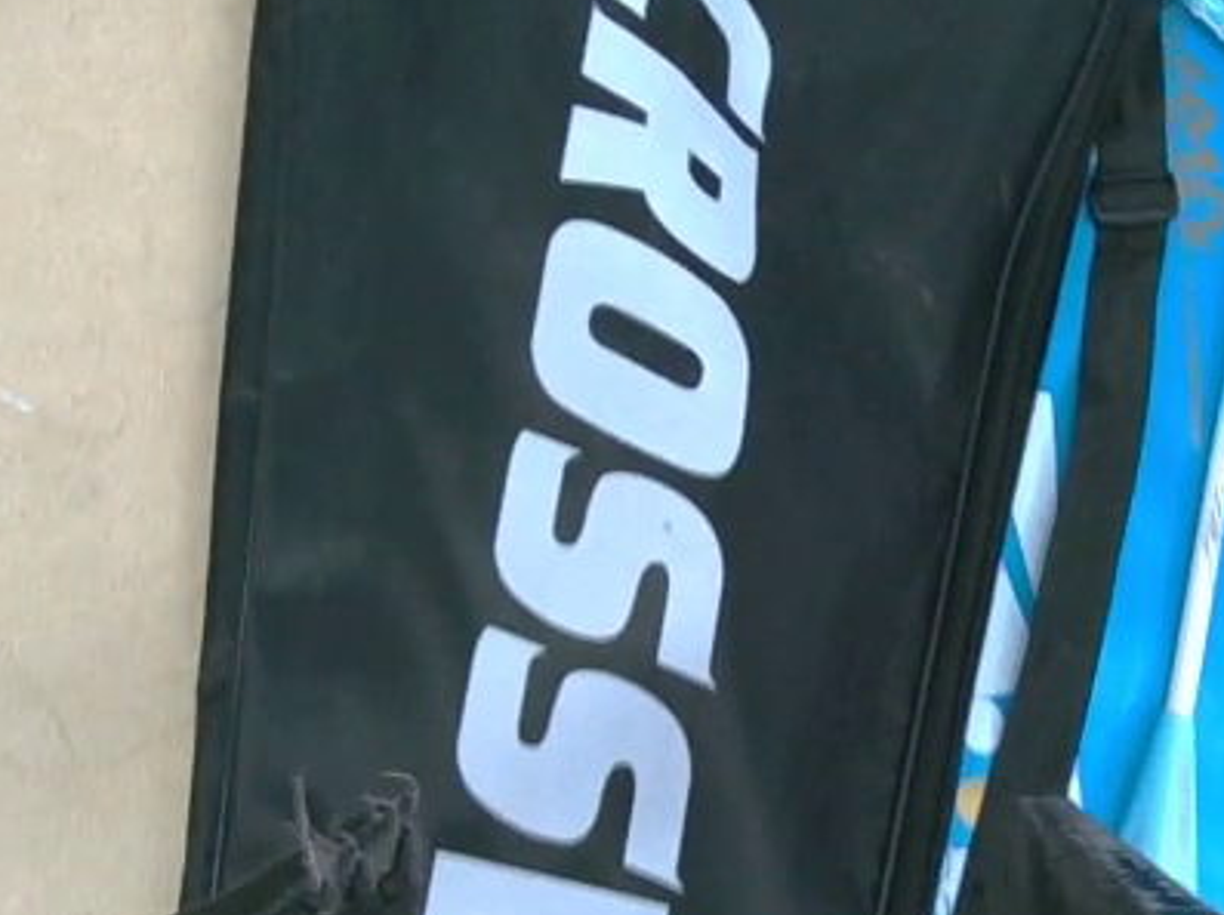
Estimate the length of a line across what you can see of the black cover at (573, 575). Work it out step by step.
Physical span ≈ 17.3 cm
Edges: (213, 544), (981, 610)
Span in pixels = √((981 − 213)² + (610 − 544)²) = 771 px
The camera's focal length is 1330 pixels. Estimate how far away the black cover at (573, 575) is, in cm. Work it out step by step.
Depth = focal length × physical span ÷ span in pixels = 1330 × 17.3 ÷ 771 = 29.8 cm
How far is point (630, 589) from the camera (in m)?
0.277
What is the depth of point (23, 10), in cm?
28.3
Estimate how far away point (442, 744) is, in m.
0.266
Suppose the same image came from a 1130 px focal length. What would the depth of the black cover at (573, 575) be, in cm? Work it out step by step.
Depth = focal length × physical span ÷ span in pixels = 1130 × 17.3 ÷ 771 = 25.4 cm
